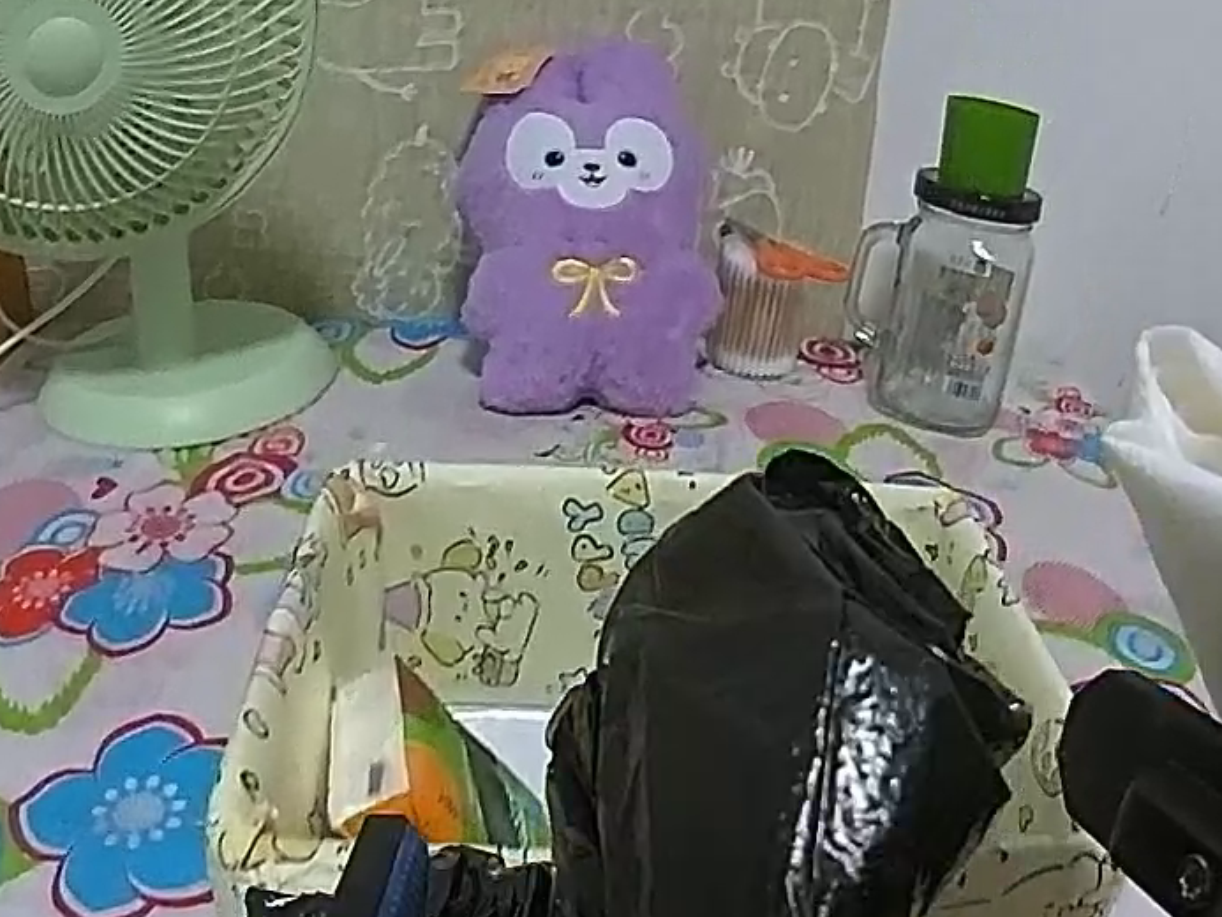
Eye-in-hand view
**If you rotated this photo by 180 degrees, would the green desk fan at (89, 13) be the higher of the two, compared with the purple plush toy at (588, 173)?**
no

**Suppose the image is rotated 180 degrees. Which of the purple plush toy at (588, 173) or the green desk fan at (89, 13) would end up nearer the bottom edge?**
the green desk fan

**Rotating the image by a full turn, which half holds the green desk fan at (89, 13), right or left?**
left

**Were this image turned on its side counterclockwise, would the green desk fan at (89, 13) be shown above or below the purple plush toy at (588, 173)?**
below

